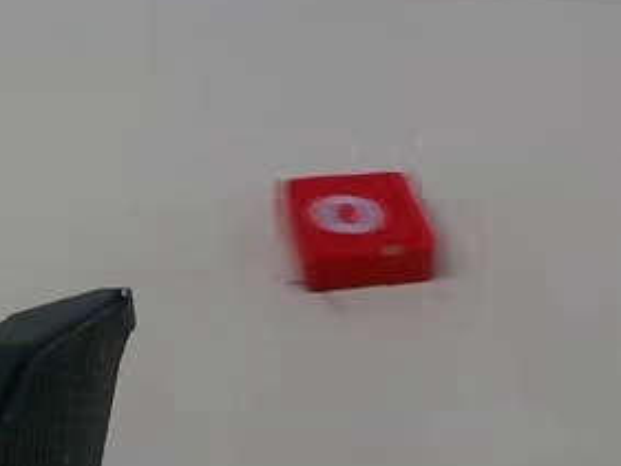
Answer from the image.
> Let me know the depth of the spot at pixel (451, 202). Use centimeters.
22.9
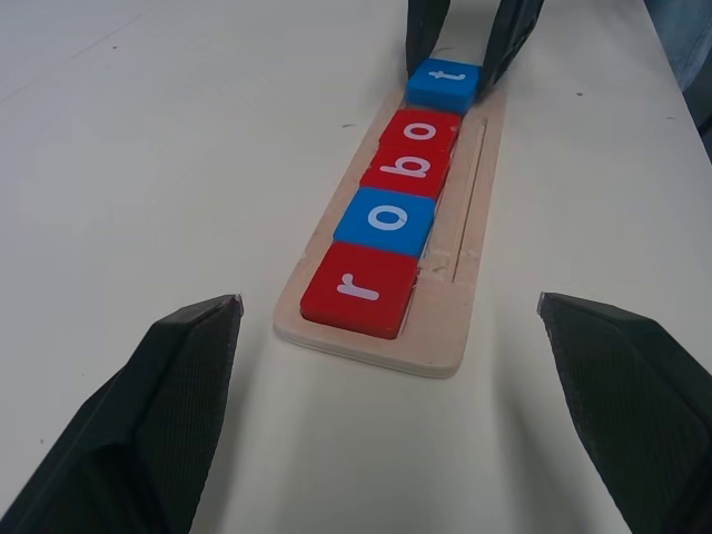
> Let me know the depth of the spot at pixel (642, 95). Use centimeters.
22.8
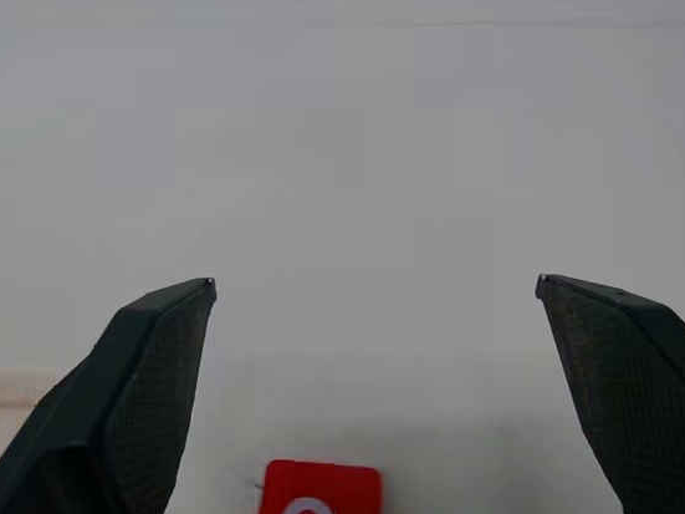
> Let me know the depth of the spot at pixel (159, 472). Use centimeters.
7.3
